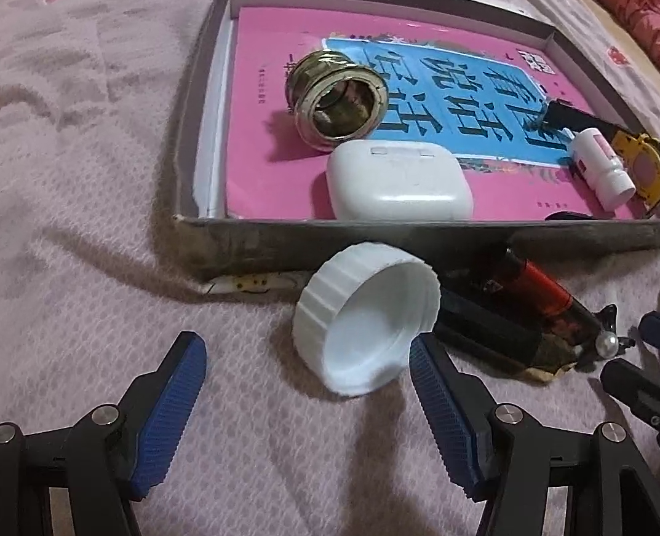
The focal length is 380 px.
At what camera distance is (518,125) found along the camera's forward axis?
207mm

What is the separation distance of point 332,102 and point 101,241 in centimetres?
11.0

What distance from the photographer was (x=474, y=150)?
18.5 centimetres

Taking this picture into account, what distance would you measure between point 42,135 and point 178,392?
164mm

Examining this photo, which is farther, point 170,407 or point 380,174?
point 380,174

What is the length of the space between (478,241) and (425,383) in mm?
58

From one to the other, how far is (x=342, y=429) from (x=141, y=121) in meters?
0.17

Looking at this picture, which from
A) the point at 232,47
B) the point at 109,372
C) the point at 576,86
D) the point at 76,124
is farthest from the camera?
the point at 576,86

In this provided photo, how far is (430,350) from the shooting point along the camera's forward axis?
10.7 cm

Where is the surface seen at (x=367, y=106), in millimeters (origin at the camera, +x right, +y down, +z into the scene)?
(17, -70, 155)

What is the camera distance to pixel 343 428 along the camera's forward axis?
0.393ft

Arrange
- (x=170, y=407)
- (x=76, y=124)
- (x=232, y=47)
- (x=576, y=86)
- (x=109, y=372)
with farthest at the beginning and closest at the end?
(x=576, y=86) > (x=232, y=47) > (x=76, y=124) > (x=109, y=372) > (x=170, y=407)

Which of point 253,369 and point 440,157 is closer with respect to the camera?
point 253,369

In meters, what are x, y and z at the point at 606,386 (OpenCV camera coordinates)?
(0.134, 0.060, 0.142)

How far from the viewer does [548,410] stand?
137mm

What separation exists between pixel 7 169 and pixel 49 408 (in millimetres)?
122

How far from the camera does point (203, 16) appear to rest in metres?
0.21

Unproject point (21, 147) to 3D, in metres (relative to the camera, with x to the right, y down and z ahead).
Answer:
(-0.162, -0.060, 0.143)

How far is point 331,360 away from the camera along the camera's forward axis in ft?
0.38

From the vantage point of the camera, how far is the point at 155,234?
5.13 inches

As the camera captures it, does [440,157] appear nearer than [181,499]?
No

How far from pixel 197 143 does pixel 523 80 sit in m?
0.25

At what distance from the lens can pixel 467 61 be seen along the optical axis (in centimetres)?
23.7
